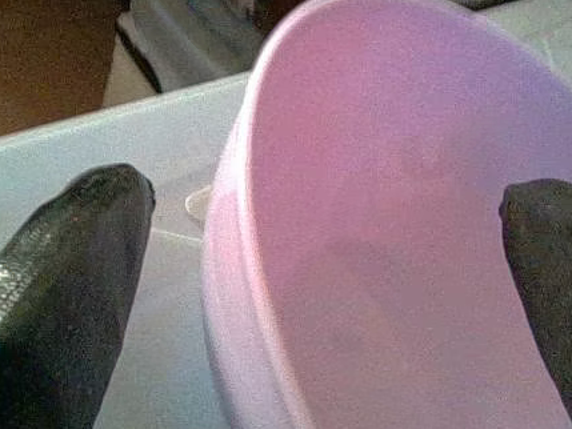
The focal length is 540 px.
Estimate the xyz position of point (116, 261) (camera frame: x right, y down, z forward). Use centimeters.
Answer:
(-2.6, 0.7, 8.2)

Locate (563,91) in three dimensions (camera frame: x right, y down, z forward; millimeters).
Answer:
(81, -36, 156)

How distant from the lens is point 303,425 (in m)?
0.065

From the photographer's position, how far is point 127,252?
0.087 meters

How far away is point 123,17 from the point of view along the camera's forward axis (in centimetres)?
82.4

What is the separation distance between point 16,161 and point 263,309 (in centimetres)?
8.3

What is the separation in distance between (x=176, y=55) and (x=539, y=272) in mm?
804

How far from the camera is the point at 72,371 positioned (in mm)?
69

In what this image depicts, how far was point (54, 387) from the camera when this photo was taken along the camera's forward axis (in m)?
0.065

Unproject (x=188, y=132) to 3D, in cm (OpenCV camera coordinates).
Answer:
(-2.9, -2.4, 15.6)

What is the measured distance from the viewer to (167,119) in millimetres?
154

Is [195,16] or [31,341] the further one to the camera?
[195,16]

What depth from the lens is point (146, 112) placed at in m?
0.151

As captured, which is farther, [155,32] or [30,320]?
[155,32]

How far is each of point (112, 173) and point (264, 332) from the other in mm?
37

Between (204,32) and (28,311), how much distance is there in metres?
0.860

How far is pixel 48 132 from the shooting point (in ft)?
0.432

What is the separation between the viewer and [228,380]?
83 millimetres

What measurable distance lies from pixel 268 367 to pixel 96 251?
28 millimetres

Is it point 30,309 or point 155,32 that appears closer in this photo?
point 30,309

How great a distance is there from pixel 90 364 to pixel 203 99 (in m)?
0.107
